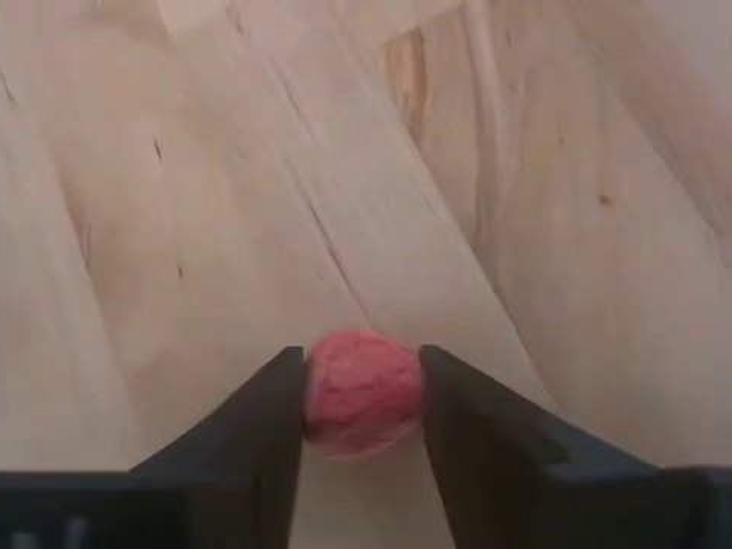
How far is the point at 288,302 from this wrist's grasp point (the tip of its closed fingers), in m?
0.024

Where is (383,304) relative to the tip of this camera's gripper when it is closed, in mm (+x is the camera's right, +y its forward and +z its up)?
(4, 6, 12)

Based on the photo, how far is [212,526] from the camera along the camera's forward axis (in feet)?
0.136

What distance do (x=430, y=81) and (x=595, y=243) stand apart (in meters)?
0.054

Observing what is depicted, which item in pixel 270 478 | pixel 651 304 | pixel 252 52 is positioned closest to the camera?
pixel 270 478

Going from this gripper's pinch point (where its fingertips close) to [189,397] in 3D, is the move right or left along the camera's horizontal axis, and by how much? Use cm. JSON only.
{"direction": "left", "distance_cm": 4.3}

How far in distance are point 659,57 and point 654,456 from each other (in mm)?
87

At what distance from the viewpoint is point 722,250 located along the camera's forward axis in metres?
0.109

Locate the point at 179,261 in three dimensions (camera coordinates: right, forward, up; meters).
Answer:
(-0.048, 0.123, 0.003)

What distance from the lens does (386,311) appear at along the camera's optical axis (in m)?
0.115

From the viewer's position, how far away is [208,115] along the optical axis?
0.129 meters

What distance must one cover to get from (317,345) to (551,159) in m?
0.068

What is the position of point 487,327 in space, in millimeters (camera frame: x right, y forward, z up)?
(26, 112, -12)

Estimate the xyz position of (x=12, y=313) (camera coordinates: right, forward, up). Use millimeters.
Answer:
(-97, 126, -11)

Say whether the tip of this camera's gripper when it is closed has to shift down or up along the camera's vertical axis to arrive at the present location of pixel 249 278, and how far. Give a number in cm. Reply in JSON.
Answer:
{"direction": "up", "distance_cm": 1.8}

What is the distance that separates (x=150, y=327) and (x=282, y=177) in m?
0.051

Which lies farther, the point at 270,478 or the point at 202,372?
the point at 202,372

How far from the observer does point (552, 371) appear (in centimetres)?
10.9

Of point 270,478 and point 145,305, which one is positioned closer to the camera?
point 270,478

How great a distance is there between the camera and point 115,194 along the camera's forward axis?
12.8 centimetres

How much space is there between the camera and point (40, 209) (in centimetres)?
13.0

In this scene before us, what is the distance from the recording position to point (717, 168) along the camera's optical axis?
0.112m

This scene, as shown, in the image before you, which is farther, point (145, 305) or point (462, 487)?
point (145, 305)

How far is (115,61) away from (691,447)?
17.0cm

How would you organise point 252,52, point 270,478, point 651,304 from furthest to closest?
point 252,52, point 651,304, point 270,478

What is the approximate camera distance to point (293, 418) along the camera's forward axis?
3.29 inches

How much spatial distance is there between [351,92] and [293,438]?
0.280ft
